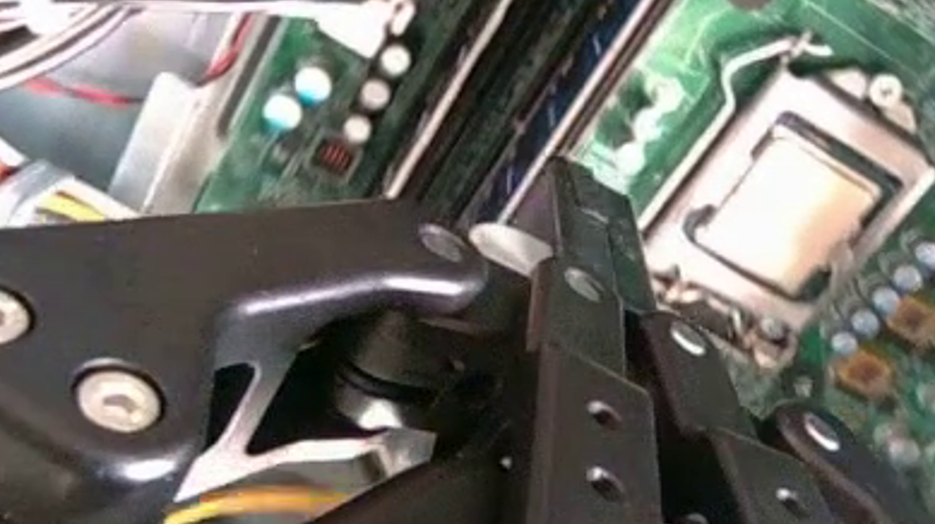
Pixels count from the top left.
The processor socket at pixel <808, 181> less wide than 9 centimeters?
yes
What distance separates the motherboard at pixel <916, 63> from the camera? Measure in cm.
about 20.7 centimeters
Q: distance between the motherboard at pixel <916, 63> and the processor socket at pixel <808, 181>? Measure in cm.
about 3.4 centimeters
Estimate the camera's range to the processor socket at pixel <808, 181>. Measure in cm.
about 21.5 centimeters
